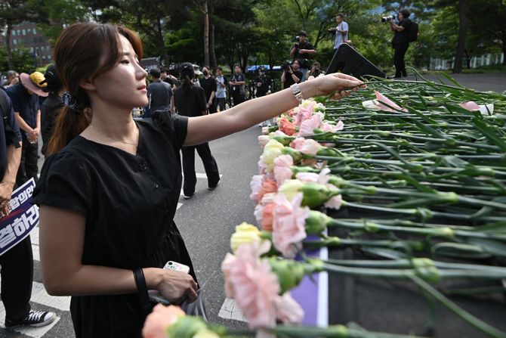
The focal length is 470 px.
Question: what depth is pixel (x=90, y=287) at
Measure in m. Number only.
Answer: 1.49

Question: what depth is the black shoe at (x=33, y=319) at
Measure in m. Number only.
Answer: 2.58

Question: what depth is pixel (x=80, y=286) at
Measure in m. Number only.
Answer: 1.48

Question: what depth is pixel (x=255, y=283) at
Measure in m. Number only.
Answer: 0.82

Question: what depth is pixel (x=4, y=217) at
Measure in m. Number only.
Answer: 2.35

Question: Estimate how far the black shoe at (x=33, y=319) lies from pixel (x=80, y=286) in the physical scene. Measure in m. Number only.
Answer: 1.37

